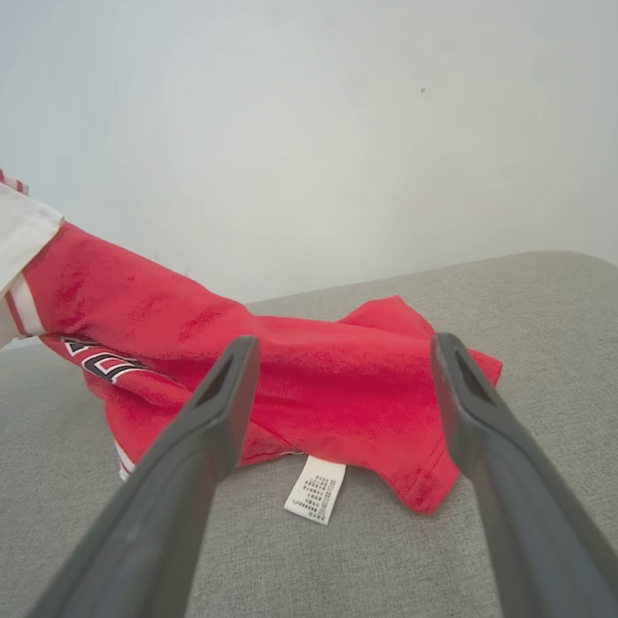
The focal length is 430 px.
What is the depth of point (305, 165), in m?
0.586
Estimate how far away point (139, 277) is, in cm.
26.5
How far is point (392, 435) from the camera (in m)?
0.252
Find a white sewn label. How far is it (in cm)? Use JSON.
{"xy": [310, 502], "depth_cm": 23.0}
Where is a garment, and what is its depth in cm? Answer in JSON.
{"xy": [135, 323], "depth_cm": 26.2}
